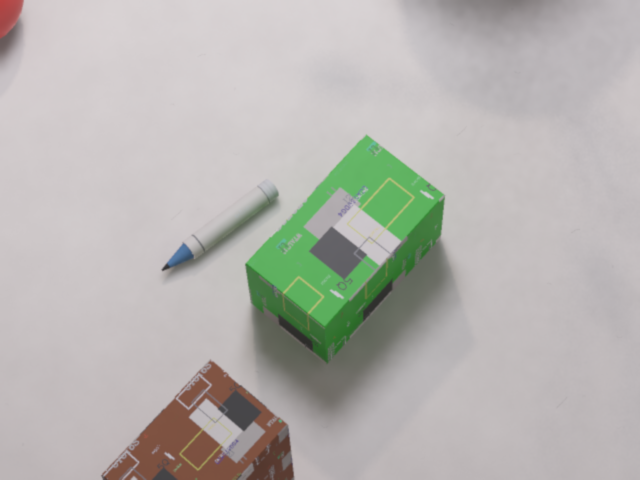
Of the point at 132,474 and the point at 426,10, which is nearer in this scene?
the point at 132,474

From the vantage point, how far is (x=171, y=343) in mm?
1394

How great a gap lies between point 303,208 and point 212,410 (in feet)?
0.613

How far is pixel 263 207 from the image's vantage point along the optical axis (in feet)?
4.691

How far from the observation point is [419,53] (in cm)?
147.2

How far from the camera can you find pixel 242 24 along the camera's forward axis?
1483 mm

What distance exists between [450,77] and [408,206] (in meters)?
0.157

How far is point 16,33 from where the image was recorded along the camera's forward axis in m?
1.484

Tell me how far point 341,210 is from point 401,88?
154 mm

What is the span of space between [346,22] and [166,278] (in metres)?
0.235

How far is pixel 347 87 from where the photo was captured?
1.463 metres

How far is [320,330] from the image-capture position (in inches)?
52.23

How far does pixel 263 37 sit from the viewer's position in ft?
4.852

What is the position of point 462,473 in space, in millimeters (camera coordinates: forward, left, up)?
(1357, -95, -156)

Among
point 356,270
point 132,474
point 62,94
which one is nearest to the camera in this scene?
point 132,474

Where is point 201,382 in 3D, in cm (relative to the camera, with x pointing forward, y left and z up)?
(122.1, 7.1, -8.6)

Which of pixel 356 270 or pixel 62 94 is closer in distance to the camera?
pixel 356 270
